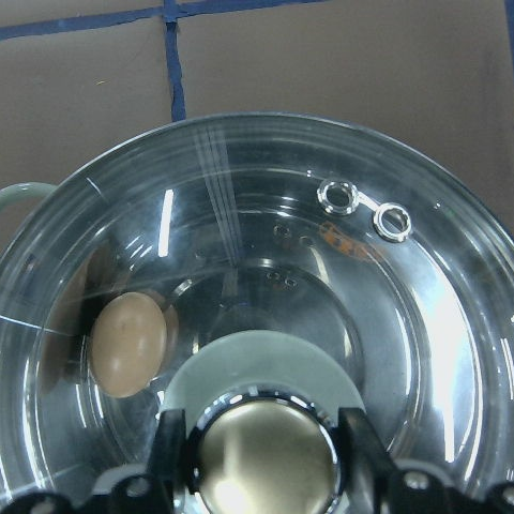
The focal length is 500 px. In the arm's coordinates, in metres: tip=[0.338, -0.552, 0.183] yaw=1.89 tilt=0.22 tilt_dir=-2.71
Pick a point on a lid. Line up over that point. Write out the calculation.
Lid: pixel (311, 229)
Going straight down, the gripper lands at: (260, 436)
Error right in the image ≈ 0.029 m
Error up in the image ≈ 0.078 m
Image right, in the arm's axes = (cos(yaw), sin(yaw)) = (cos(1.89), sin(1.89)) = (-0.314, 0.949)
Image up, in the arm's axes = (-sin(yaw), cos(yaw)) = (-0.949, -0.314)
Move = error right × image right + error up × image up = 0.029 × (-0.314, 0.949) + 0.078 × (-0.949, -0.314) = (-0.083, 0.003) m
New position = tip + move = (0.338, -0.552) + (-0.083, 0.003) = (0.255, -0.549) m
Length of the move = √((-0.083)² + 0.003²) = 0.083 m
Lined up before moving (within 0.02 m)? 0.083 ≥ 0.02, so no
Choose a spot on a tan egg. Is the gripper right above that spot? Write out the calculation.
Tan egg: pixel (130, 329)
Going straight down, the gripper lands at: (260, 436)
Error right in the image ≈ -0.063 m
Error up in the image ≈ 0.032 m
Image right, in the arm's axes = (cos(yaw), sin(yaw)) = (cos(1.89), sin(1.89)) = (-0.314, 0.949)
Image up, in the arm's axes = (-sin(yaw), cos(yaw)) = (-0.949, -0.314)
Move = error right × image right + error up × image up = -0.063 × (-0.314, 0.949) + 0.032 × (-0.949, -0.314) = (-0.011, -0.070) m
New position = tip + move = (0.338, -0.552) + (-0.011, -0.070) = (0.327, -0.622) m
Length of the move = √((-0.011)² + (-0.070)²) = 0.071 m
Lined up (within 0.02 m)? 0.071 ≥ 0.02, so no
